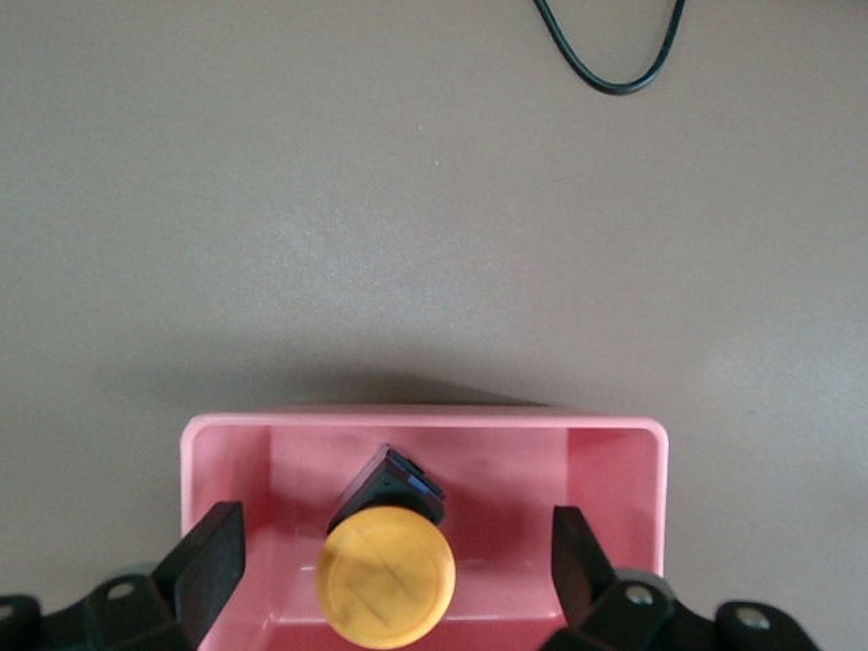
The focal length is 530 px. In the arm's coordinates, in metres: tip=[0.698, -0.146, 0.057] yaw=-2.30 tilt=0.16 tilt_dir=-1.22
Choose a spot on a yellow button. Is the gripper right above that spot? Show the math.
Yellow button: pixel (387, 563)
Going straight down, the gripper lands at: (402, 518)
Offset right in the picture ≈ -0.004 m
Offset up in the picture ≈ -0.004 m
Picture right, in the arm's axes = (cos(yaw), sin(yaw)) = (cos(-2.30), sin(-2.30)) = (-0.666, -0.746)
Picture up, in the arm's axes = (-sin(yaw), cos(yaw)) = (0.746, -0.666)
Move = offset right * picture right + offset up * picture up = -0.004 * (-0.666, -0.746) + (-0.004) * (0.746, -0.666) = (0.000, 0.006) m
New position = tip + move = (0.698, -0.146) + (0.000, 0.006) = (0.698, -0.140) m
Length of the move = sqrt(0.000^2 + 0.006^2) = 0.006 m
Lined up (within 0.02 m)? 0.006 < 0.02, so yes
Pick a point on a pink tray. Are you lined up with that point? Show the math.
Pink tray: pixel (505, 464)
Going straight down, the gripper lands at: (402, 518)
Offset right in the picture ≈ 0.045 m
Offset up in the picture ≈ 0.002 m
Picture right, in the arm's axes = (cos(yaw), sin(yaw)) = (cos(-2.30), sin(-2.30)) = (-0.666, -0.746)
Picture up, in the arm's axes = (-sin(yaw), cos(yaw)) = (0.746, -0.666)
Move = offset right * picture right + offset up * picture up = 0.045 * (-0.666, -0.746) + 0.002 * (0.746, -0.666) = (-0.028, -0.035) m
New position = tip + move = (0.698, -0.146) + (-0.028, -0.035) = (0.670, -0.181) m
Length of the move = sqrt((-0.028)^2 + (-0.035)^2) = 0.045 m
Lined up (within 0.02 m)? 0.045 >= 0.02, so no
